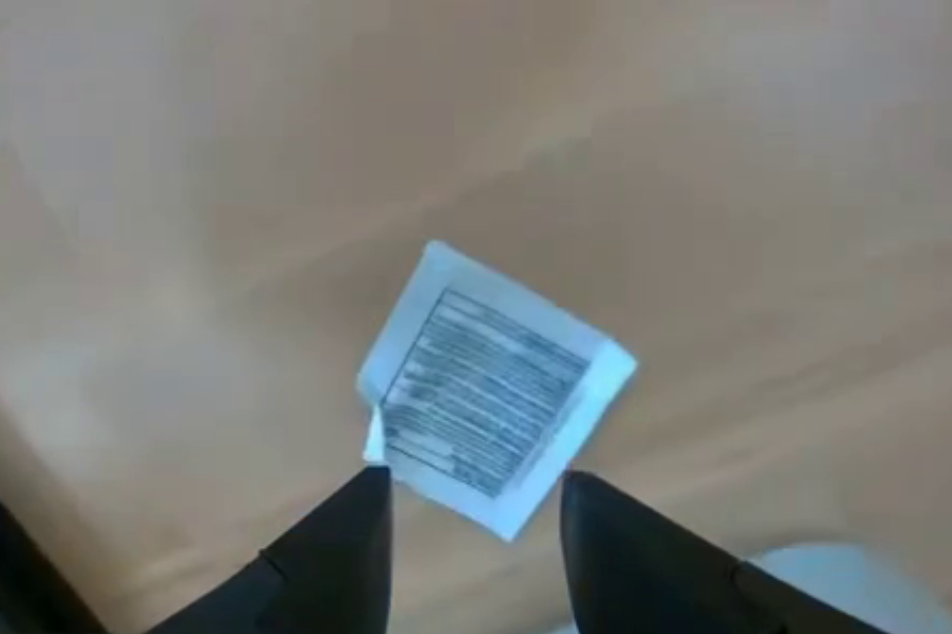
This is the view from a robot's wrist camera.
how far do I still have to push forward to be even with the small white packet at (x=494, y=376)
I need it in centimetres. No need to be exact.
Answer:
4
